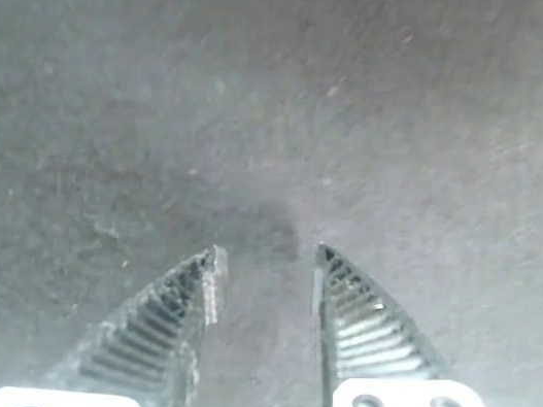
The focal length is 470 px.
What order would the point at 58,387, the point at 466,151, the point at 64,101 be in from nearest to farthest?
the point at 58,387 → the point at 64,101 → the point at 466,151

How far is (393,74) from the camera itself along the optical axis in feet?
0.437

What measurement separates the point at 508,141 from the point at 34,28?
13.6 cm

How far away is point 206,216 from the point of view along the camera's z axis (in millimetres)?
127

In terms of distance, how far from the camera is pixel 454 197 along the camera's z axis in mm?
143

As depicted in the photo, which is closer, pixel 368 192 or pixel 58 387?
pixel 58 387

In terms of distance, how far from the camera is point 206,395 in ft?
0.443

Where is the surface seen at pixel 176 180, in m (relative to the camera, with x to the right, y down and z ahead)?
(-0.025, -0.006, 0.124)

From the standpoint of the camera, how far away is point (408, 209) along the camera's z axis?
0.140m

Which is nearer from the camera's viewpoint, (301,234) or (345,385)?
(345,385)

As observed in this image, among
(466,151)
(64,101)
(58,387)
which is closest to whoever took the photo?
(58,387)

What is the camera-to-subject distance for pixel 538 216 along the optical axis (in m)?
0.150

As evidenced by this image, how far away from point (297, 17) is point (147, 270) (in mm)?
79

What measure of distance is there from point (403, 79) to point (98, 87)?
3.29 inches

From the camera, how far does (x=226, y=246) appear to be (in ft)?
0.427

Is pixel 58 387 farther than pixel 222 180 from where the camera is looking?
No

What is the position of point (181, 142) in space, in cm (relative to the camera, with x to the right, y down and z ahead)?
(-2.4, -1.6, 12.3)

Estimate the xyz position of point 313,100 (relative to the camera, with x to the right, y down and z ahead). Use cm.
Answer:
(1.2, -2.9, 12.9)

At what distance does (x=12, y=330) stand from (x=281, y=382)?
7.5 cm

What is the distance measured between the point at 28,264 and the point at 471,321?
130 millimetres

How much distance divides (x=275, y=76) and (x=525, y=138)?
0.260 feet

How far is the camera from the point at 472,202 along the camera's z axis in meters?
0.145

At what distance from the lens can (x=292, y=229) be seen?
0.438ft
